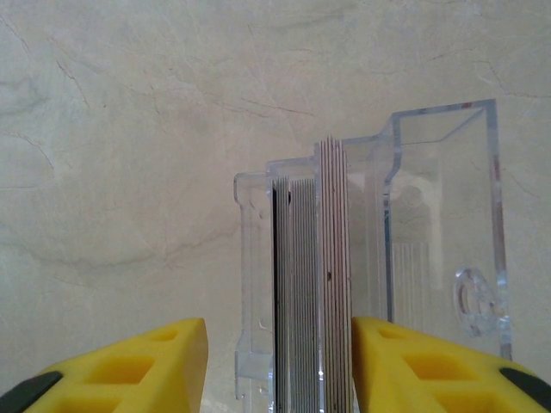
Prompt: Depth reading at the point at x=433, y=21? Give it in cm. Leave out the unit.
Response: 17.6

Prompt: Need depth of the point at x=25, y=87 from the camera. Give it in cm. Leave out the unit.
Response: 26.5

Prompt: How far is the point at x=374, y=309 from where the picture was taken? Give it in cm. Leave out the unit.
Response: 18.5

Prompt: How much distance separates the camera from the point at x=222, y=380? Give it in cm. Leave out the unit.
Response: 19.8

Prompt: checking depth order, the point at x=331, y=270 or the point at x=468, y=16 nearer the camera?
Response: point at x=331, y=270

